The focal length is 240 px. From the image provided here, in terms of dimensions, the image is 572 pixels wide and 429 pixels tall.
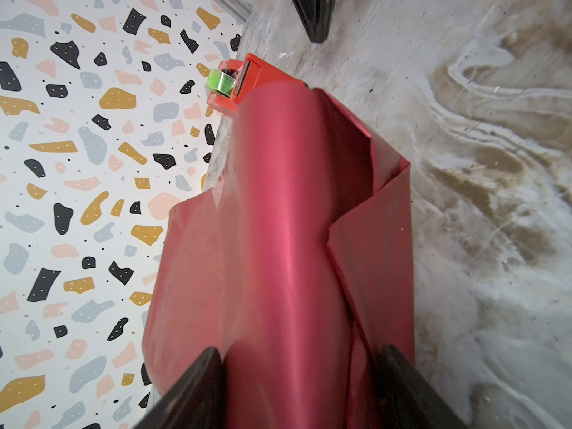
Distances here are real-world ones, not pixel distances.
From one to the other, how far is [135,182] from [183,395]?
0.538 metres

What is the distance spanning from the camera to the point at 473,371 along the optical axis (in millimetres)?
86

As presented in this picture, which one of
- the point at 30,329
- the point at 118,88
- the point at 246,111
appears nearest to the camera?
the point at 246,111

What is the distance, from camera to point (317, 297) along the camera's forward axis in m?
0.065

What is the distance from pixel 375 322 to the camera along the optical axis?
0.264 feet

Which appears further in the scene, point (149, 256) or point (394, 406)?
point (149, 256)

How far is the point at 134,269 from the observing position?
1.654 feet

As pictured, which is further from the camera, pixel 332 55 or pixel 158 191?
pixel 158 191

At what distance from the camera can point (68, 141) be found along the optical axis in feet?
1.540

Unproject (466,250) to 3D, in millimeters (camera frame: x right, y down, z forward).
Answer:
(80, 15, 100)

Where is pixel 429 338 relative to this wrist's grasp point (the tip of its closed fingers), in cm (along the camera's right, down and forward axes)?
(6.0, -0.3, 1.1)

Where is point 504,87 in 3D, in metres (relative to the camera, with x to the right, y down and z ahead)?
(0.101, -0.055, 0.106)

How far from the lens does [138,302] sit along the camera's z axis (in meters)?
0.503

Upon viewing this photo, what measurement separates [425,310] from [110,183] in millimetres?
571

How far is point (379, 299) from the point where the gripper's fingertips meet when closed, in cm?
3.9

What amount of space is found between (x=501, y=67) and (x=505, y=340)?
115 mm

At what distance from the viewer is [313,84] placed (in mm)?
255

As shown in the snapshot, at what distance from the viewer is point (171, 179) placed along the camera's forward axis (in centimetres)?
55.4

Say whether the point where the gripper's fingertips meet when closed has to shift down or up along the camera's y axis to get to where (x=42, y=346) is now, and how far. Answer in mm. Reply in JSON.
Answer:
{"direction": "down", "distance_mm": 154}

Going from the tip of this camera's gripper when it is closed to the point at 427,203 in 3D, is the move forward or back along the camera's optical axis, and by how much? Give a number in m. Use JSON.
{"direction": "forward", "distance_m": 0.029}

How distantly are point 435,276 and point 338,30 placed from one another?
0.239 m

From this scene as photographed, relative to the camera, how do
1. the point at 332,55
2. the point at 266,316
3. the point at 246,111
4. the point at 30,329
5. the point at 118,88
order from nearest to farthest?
the point at 266,316 < the point at 246,111 < the point at 332,55 < the point at 30,329 < the point at 118,88

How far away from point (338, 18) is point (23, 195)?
54.4cm

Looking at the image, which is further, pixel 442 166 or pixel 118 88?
pixel 118 88

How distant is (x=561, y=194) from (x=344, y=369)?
0.098 m

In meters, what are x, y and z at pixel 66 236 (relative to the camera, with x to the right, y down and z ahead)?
(-0.390, 0.037, 0.455)

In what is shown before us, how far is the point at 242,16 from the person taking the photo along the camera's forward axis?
0.658 m
